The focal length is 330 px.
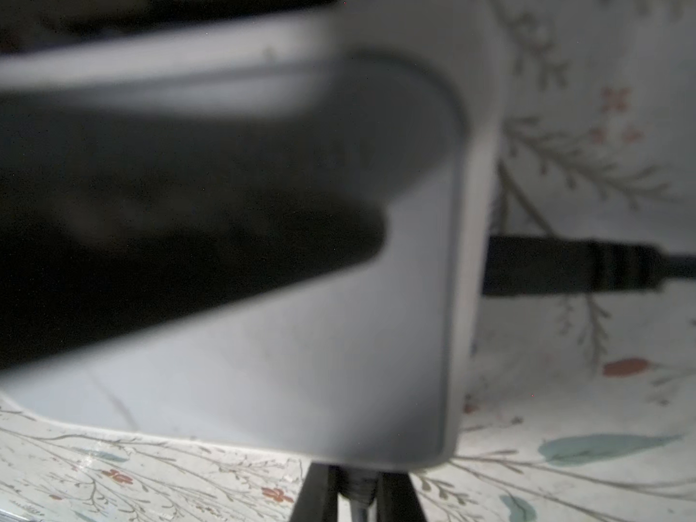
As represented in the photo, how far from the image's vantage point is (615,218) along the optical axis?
0.05 metres

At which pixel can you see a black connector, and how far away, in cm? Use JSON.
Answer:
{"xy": [564, 268], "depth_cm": 5.6}

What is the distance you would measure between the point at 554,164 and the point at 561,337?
0.117ft

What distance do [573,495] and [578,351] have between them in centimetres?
6.3

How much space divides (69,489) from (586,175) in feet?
0.94

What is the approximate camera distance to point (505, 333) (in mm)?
68

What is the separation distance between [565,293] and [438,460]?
48mm

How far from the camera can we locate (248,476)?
13.6 cm

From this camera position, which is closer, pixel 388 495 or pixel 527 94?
pixel 527 94

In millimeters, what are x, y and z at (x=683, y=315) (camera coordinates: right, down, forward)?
(61, 9, 57)

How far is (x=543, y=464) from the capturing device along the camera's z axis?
0.301 feet

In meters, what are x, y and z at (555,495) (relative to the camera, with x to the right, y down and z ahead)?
(0.066, 0.069, 0.100)

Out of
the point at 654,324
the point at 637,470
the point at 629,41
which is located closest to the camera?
the point at 629,41

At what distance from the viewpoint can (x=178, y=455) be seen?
13.7 cm

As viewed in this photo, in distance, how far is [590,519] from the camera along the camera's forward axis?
10.4 centimetres

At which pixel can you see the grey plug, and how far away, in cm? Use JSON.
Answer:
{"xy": [358, 487], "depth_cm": 7.9}

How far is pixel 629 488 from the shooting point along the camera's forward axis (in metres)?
0.09

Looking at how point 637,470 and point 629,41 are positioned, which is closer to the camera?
point 629,41

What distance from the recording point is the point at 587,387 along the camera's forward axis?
0.07 m
